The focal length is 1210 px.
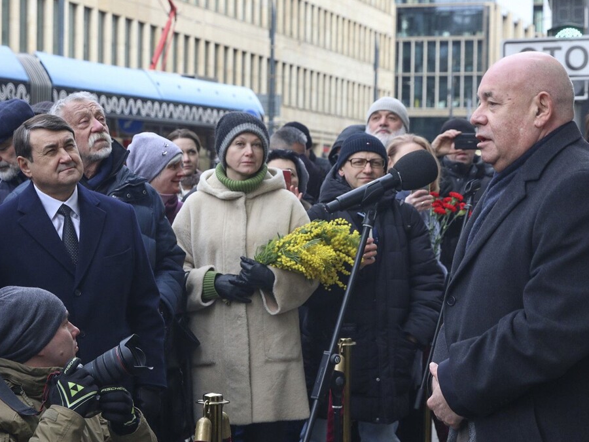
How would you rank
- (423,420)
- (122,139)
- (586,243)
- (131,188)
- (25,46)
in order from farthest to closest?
(25,46)
(122,139)
(423,420)
(131,188)
(586,243)

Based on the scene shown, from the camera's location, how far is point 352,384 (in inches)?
251

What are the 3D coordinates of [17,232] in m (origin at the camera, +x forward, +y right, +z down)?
(4.97, -1.14, 0.05)

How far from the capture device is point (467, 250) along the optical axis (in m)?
4.03

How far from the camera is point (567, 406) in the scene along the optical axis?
3719mm

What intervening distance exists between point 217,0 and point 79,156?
194 ft

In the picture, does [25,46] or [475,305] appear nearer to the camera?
[475,305]

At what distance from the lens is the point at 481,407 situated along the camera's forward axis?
3807mm

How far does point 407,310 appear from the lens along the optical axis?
651 cm

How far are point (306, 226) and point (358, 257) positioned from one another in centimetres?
70

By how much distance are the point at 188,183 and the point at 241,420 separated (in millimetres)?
4450

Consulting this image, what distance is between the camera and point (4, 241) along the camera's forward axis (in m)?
4.96

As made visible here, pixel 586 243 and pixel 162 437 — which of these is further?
pixel 162 437

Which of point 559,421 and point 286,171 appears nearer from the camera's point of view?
point 559,421

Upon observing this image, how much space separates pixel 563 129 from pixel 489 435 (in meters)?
1.01

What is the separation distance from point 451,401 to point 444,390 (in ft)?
0.15

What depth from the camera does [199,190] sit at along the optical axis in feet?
21.2

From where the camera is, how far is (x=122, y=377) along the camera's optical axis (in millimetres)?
3940

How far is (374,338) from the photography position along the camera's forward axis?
637 cm

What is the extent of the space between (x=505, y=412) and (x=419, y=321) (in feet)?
8.51

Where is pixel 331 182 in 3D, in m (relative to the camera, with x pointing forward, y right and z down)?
(6.78, 0.21, -0.22)

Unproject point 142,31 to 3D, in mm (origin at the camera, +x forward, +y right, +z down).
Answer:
(55234, -6895, -8607)

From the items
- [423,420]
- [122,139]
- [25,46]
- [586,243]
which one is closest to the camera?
[586,243]
